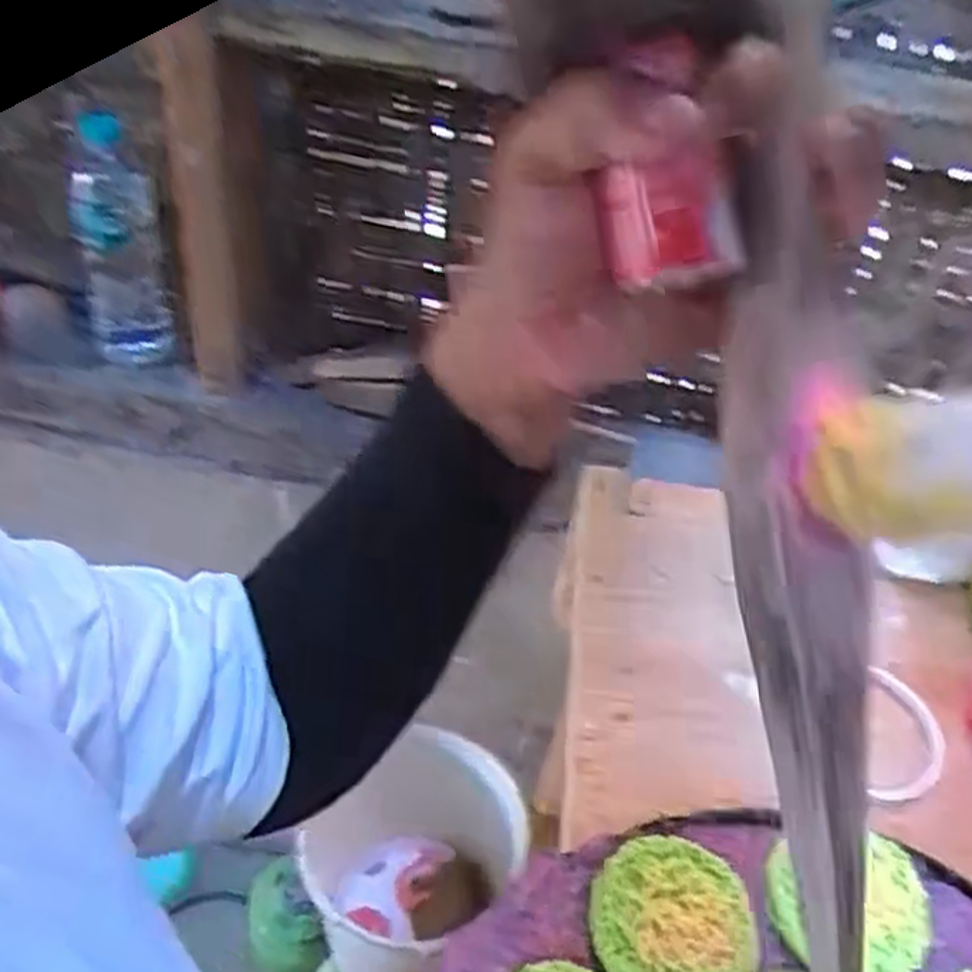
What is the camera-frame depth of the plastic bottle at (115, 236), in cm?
91.6
